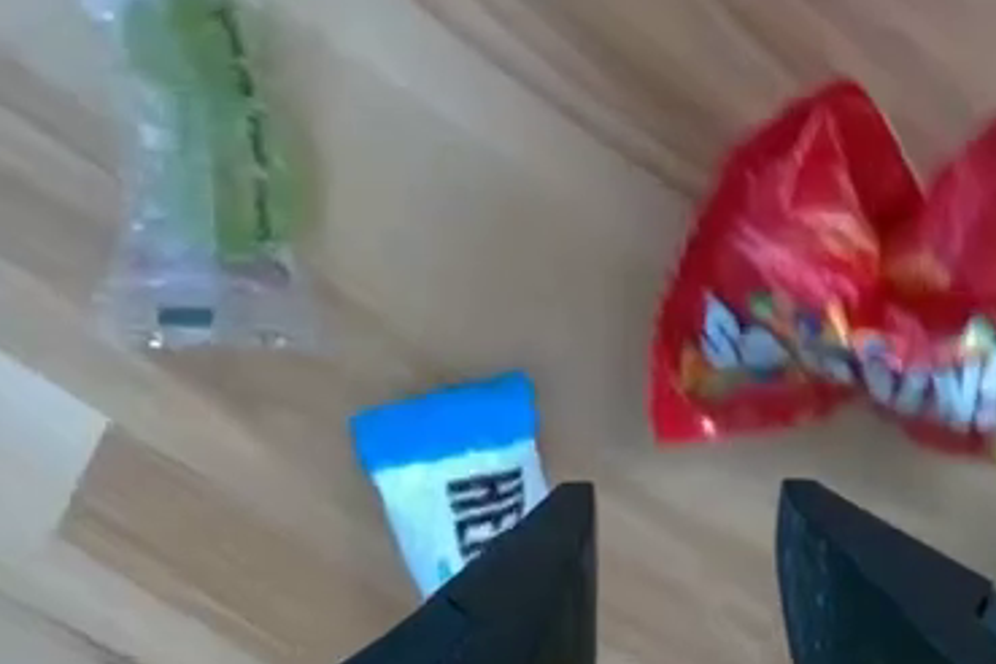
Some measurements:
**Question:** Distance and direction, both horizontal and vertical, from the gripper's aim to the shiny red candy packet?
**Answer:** 3.4 cm to the right and 1.7 cm up

